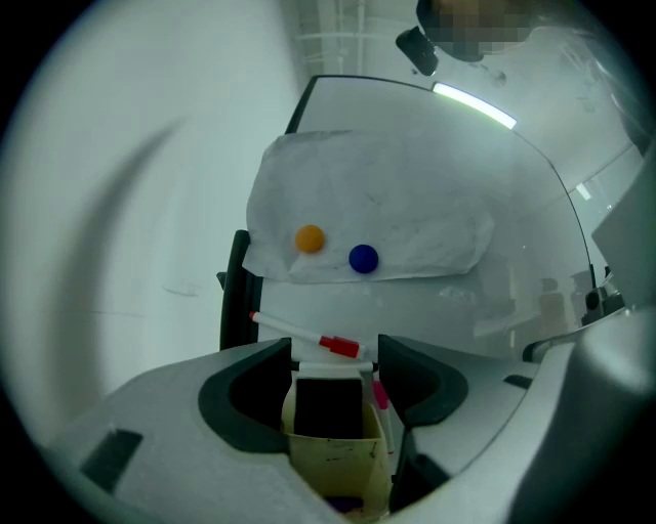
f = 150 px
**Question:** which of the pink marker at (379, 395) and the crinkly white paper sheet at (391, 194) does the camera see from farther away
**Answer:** the crinkly white paper sheet

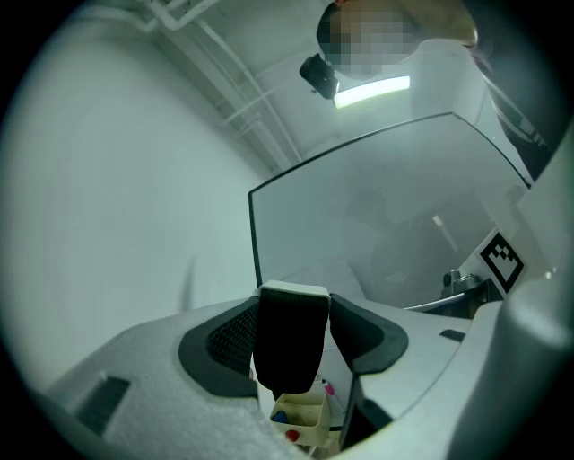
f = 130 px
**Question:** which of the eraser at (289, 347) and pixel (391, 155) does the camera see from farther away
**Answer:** pixel (391, 155)

